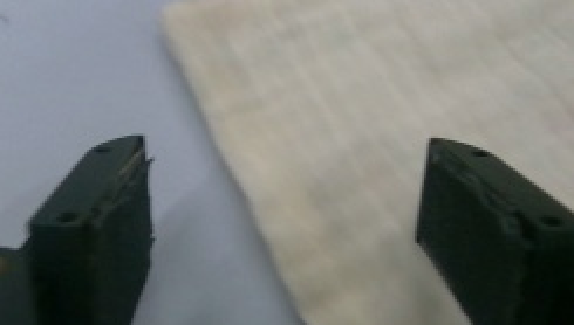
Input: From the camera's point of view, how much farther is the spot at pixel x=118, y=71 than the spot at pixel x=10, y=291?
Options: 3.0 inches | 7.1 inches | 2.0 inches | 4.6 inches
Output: 3.0 inches
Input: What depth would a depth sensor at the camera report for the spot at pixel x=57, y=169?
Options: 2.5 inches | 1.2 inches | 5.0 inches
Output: 5.0 inches
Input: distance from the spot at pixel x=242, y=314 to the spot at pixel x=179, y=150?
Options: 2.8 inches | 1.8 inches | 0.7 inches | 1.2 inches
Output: 1.8 inches
